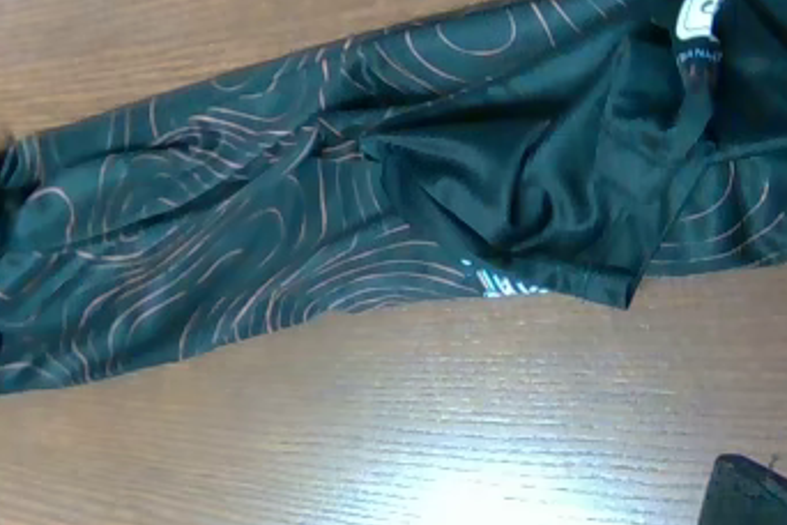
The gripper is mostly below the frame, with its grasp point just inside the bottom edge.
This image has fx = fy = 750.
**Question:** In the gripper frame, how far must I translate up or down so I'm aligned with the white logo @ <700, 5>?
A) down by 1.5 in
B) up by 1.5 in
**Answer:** B

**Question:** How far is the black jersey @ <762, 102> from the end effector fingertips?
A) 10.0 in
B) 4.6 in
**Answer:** A

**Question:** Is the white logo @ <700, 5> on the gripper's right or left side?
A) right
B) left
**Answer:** A

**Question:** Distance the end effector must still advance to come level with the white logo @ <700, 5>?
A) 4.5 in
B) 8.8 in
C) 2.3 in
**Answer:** B

